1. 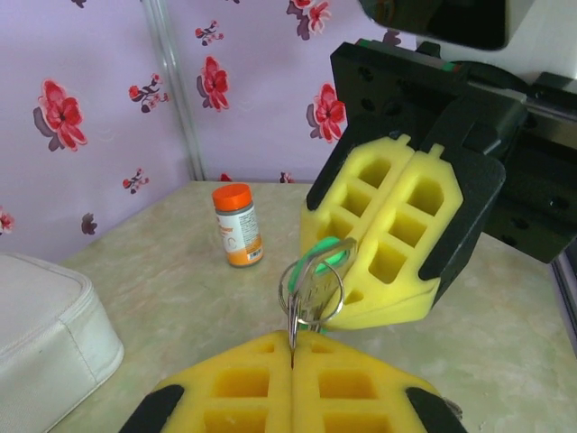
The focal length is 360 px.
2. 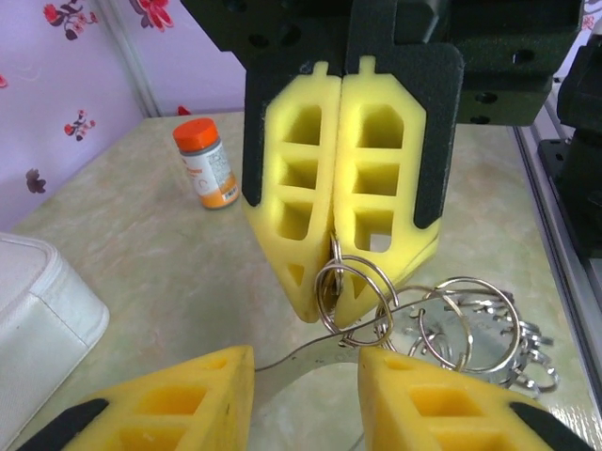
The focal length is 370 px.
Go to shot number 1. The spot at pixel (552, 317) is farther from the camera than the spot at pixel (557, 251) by 21.5 cm.
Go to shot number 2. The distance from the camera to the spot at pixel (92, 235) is 50.0 cm.
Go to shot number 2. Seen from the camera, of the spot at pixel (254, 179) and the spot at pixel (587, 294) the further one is the spot at pixel (587, 294).
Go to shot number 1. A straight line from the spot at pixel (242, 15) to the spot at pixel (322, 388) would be 78.3 cm long.
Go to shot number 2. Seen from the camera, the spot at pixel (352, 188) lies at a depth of 9.0 cm.
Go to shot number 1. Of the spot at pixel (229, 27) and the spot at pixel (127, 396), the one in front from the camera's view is the spot at pixel (127, 396).
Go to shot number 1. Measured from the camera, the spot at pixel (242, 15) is 70.9 cm away.
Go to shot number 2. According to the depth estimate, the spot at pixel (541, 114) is 52.8 cm from the camera.
